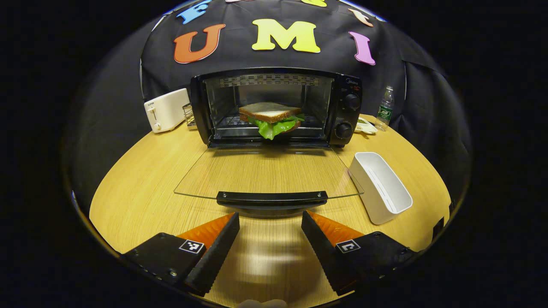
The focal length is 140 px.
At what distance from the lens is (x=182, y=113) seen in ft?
1.39

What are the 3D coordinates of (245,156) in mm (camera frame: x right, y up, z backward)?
(-53, 1, -272)

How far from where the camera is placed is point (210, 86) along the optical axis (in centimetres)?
21.4

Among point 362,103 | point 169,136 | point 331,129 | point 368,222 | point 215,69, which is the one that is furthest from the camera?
point 362,103

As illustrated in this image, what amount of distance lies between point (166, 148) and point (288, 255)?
396 mm

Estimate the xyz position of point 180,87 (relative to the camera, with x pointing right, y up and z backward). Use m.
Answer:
(-0.447, 0.383, -0.467)

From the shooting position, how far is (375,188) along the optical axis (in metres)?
0.14

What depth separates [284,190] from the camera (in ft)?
0.66

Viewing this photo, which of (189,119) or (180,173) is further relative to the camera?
(189,119)

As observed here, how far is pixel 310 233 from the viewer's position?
109 millimetres

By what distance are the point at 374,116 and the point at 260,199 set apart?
0.87m

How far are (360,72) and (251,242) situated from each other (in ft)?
2.81

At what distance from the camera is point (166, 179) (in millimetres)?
214

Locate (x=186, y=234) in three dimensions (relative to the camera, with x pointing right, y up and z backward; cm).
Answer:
(-7.2, -7.3, -8.0)

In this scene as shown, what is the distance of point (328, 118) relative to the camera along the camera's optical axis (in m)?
0.24

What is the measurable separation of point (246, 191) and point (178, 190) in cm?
12.8

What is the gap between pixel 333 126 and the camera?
0.24m

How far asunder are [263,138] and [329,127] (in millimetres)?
134

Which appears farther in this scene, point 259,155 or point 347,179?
point 259,155

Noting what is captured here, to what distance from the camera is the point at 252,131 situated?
10.75 inches

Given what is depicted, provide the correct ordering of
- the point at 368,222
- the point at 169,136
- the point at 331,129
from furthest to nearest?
the point at 169,136
the point at 331,129
the point at 368,222

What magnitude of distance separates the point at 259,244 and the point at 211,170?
0.562 feet

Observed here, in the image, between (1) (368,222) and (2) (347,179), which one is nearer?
(1) (368,222)
